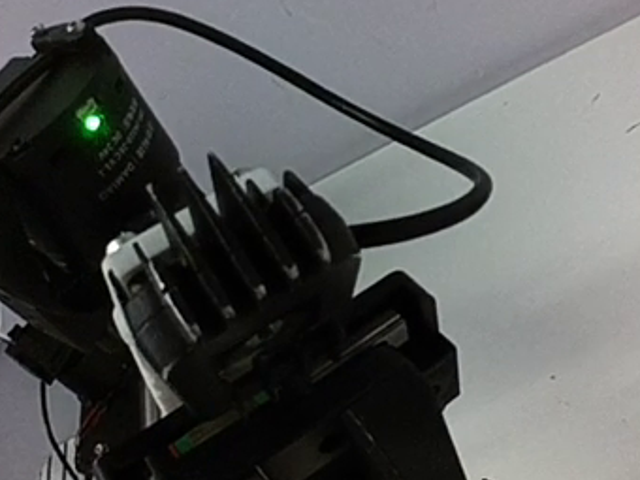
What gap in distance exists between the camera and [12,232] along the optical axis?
0.582ft

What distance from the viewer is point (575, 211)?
51.7 cm

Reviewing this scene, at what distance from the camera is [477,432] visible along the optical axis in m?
0.43

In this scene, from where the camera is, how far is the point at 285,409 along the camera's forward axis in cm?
15.5

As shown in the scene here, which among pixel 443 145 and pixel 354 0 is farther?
pixel 443 145

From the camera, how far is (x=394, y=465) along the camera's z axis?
144 mm

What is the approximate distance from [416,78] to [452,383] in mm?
530

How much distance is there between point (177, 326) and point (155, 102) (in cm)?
59.3

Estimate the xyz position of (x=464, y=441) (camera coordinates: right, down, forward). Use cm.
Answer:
(9.9, 14.3, 43.5)

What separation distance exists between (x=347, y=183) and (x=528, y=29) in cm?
26.2

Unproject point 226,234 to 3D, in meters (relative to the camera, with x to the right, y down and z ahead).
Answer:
(-0.013, -0.001, 0.088)

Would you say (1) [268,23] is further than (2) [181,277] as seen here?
Yes

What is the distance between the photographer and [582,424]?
15.75 inches

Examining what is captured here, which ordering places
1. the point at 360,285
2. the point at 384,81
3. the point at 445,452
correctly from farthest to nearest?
the point at 384,81 → the point at 360,285 → the point at 445,452

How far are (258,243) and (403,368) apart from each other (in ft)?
0.26

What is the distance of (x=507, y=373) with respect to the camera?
453 millimetres

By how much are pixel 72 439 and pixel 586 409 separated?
19.12 inches

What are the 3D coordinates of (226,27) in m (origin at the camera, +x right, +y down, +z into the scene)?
(-0.093, -0.205, 0.603)

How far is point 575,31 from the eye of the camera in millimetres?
666

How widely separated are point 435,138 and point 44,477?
0.54 metres

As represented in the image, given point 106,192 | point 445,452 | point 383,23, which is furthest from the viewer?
point 383,23

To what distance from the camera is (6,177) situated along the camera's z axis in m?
0.16
